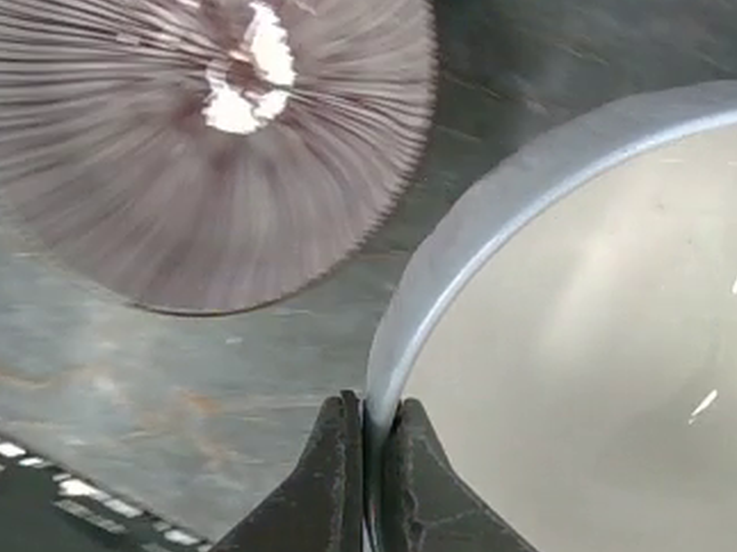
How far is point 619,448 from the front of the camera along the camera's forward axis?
0.170 meters

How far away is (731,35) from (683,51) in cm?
1.3

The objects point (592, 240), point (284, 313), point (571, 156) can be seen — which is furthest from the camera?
point (284, 313)

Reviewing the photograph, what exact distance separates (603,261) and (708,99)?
0.037 meters

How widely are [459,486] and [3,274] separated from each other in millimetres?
210

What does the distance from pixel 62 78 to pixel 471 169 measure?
109mm

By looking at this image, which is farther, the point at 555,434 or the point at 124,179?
the point at 124,179

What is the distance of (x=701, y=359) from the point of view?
166 millimetres

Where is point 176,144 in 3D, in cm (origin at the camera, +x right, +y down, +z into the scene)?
(-5.1, -3.5, 24.0)

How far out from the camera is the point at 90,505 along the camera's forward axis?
0.281 metres

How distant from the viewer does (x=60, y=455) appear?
28.0 centimetres

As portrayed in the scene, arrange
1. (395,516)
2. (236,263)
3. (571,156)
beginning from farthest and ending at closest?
1. (236,263)
2. (571,156)
3. (395,516)

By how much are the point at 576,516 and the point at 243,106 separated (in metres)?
0.137

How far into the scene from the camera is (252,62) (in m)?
0.236

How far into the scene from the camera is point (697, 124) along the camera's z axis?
0.391 ft

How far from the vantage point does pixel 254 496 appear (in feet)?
0.899

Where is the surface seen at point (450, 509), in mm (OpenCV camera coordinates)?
(9, 25, 95)

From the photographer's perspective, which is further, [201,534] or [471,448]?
[201,534]

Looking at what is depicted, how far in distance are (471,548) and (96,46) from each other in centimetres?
18.8

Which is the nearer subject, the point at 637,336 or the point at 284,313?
the point at 637,336

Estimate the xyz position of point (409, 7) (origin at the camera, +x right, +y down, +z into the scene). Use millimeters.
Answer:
(9, -57, 195)

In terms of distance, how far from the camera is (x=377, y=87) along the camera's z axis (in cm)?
21.5

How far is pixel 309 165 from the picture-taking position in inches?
9.18
